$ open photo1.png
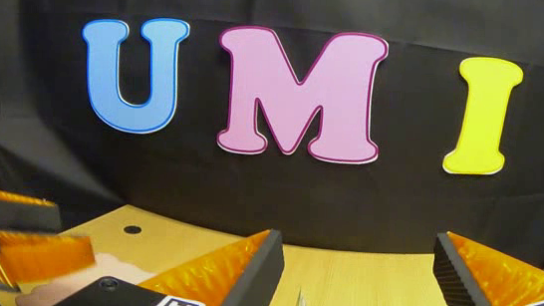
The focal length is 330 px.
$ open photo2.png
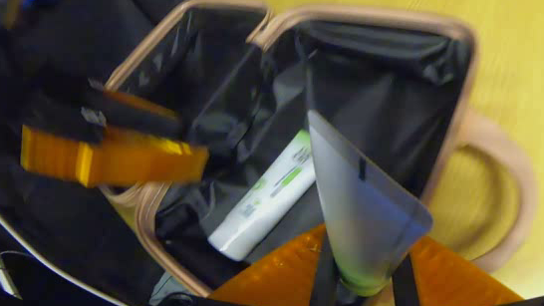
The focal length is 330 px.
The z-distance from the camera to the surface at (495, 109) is 23.7 centimeters.
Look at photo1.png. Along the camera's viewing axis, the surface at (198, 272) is 11.7 centimeters out.
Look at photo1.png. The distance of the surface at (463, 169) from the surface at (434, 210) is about 14.0 centimeters.
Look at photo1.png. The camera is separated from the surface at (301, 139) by 69.6 centimeters.
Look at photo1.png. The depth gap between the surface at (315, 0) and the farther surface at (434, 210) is 11.5 centimeters.
